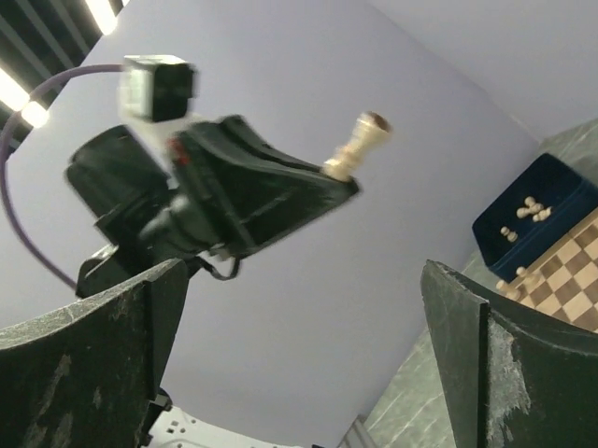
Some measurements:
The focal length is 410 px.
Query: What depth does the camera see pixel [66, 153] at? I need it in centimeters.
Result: 81.6 cm.
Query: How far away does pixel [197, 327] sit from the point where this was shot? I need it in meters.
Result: 0.778 m.
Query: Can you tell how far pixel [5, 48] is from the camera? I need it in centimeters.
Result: 229.8 cm.
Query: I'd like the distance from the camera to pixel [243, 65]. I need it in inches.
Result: 32.7 in.
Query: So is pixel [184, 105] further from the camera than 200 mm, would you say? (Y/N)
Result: Y.
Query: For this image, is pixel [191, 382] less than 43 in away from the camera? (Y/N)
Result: Y.
